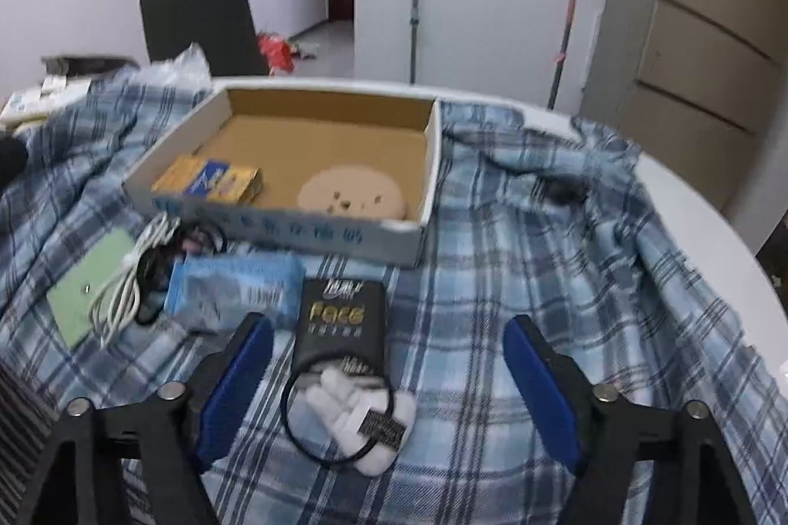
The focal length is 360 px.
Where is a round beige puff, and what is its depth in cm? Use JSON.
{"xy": [352, 194], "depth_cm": 26.8}
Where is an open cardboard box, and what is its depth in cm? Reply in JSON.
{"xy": [433, 159], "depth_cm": 27.0}
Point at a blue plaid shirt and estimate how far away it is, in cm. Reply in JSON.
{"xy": [533, 300], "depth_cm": 22.4}
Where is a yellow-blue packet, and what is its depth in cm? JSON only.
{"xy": [208, 181], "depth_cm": 27.1}
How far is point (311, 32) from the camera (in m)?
3.47
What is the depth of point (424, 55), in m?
1.32
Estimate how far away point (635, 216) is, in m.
0.23
